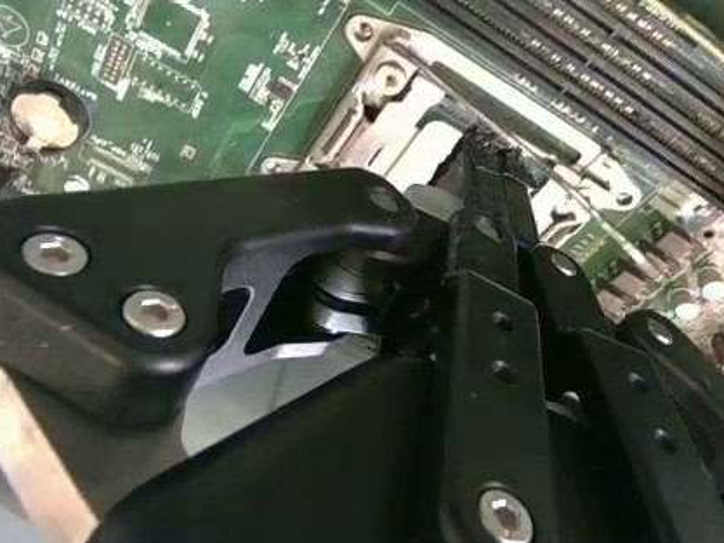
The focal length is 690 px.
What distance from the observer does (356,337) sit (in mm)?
114

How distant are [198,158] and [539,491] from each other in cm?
17.8

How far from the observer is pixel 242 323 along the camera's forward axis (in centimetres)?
9.6

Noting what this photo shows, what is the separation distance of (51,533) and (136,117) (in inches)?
6.52

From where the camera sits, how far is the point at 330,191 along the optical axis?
106 millimetres

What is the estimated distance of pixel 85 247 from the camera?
7.7cm

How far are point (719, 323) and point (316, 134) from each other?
6.10 inches

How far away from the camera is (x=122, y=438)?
0.072 m

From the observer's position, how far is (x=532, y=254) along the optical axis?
12.6cm

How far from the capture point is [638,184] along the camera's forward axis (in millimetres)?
201

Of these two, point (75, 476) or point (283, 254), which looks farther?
point (283, 254)

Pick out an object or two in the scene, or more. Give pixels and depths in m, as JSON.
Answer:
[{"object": "cover", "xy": [386, 127], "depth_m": 0.193}]

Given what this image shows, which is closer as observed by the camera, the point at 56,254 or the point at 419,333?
the point at 56,254

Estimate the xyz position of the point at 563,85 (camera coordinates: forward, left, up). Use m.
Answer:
(0.181, -0.055, 0.051)

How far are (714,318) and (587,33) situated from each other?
0.392 ft

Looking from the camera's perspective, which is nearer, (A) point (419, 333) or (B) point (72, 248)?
(B) point (72, 248)

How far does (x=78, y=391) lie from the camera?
7.2cm

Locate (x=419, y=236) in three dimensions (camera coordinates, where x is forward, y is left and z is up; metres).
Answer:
(0.117, -0.010, 0.006)
